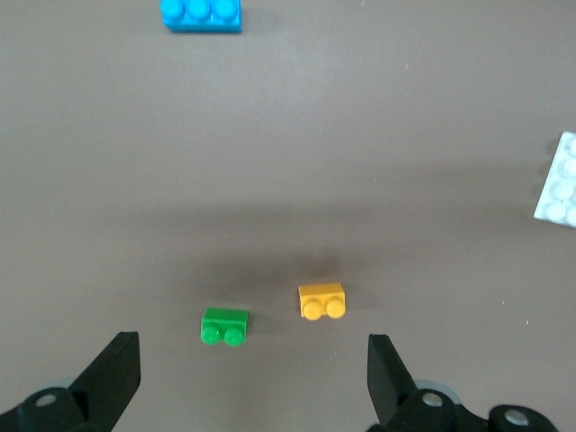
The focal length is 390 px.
How much jaw opening does the green two-stud brick require in cm? -> Probably around 4.4 centimetres.
Find the true width of the yellow block. In cm, please. -> Probably around 6.1 centimetres.
Depth of the green two-stud brick from the viewer in cm? -> That's 53.8 centimetres.
Tell me how long the green two-stud brick is, end to end. In cm, please. -> I make the green two-stud brick about 6.2 centimetres.
Guess how far the yellow block is from the lens. In cm, please. -> 53.8 centimetres, roughly.
